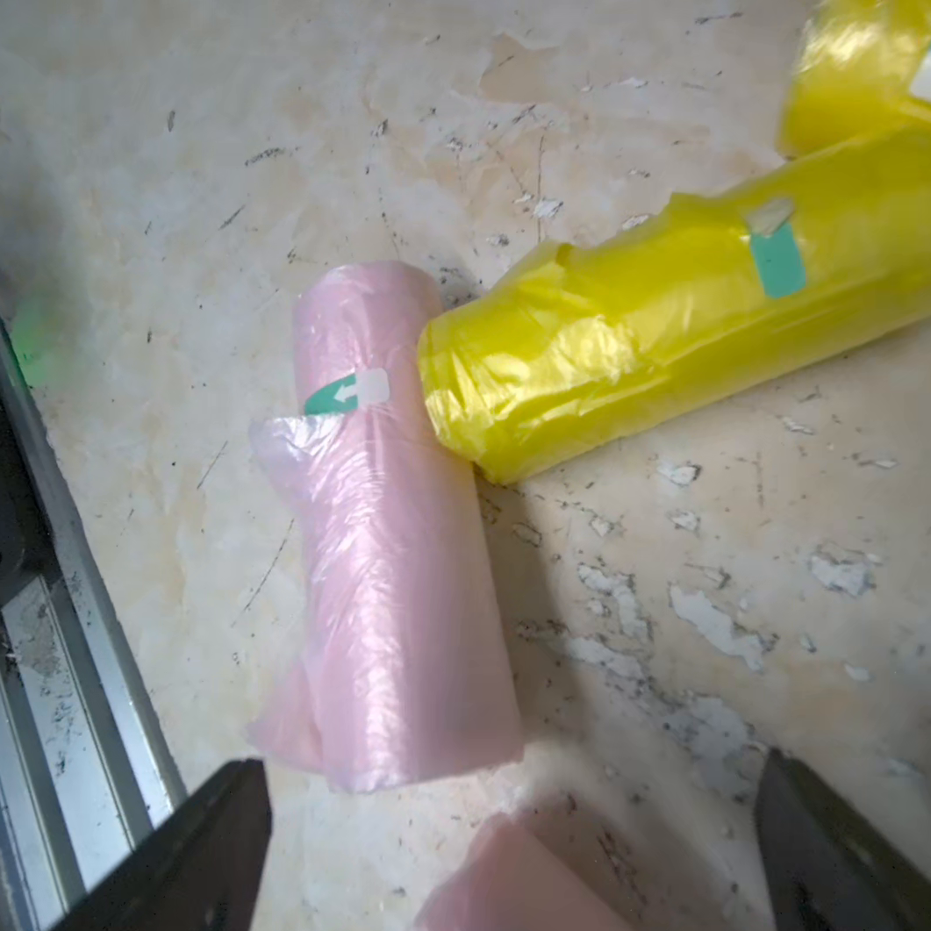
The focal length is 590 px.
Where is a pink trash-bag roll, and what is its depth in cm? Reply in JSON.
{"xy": [390, 709], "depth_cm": 13.5}
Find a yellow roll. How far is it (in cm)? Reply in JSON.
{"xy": [618, 333], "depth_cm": 14.2}
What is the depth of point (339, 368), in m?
0.162
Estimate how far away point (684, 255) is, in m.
0.140
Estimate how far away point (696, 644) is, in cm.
16.3
